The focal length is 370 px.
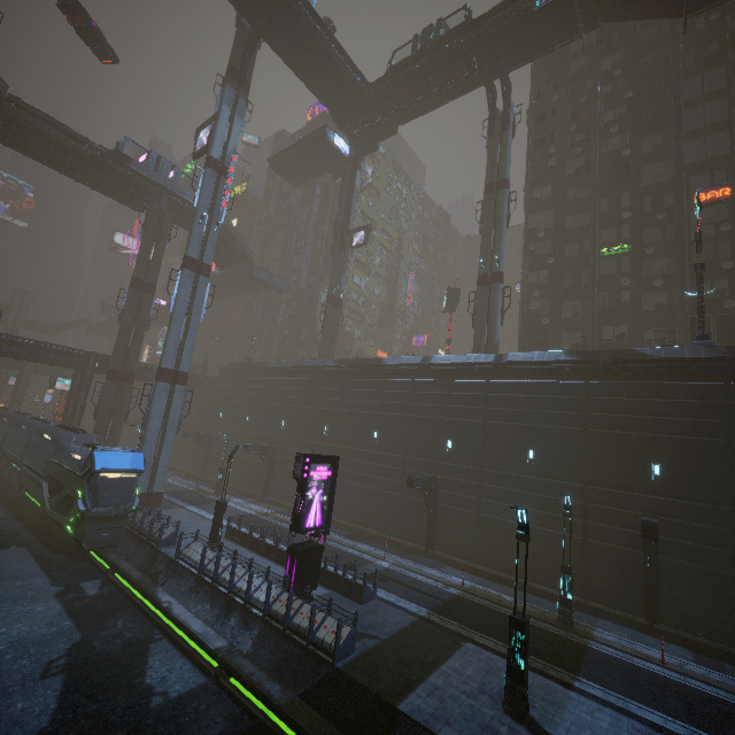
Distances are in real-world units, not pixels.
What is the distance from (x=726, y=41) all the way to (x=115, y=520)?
5581 centimetres

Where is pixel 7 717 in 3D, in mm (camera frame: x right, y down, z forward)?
(-9338, 9070, 9531)

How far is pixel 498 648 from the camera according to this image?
13.8 m

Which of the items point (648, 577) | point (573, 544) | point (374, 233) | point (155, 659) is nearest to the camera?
point (155, 659)

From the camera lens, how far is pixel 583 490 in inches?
819

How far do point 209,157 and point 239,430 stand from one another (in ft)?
88.5

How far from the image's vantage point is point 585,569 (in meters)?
20.3

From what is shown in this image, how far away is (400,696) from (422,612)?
562cm

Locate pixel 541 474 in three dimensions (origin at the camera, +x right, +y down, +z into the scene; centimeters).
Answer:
(1062, 655, 2242)

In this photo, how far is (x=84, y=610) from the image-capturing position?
14773 mm

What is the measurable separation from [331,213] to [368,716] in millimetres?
59446

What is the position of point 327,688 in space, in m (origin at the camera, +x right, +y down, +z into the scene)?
(-1.21, 9.78, 11.20)

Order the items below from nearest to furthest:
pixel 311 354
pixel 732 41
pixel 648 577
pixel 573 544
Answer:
pixel 648 577 → pixel 573 544 → pixel 732 41 → pixel 311 354

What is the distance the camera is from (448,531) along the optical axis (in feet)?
82.4

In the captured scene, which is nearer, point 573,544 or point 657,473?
point 657,473

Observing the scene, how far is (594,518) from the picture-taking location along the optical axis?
20.2 meters

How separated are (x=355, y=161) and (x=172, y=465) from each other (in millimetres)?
45099

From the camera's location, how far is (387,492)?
28406 millimetres

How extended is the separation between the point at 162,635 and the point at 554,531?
1995 cm

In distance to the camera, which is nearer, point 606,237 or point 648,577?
point 648,577

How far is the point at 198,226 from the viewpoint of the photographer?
2962 centimetres

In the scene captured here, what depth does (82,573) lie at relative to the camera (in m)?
17.8

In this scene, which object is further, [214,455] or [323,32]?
[214,455]
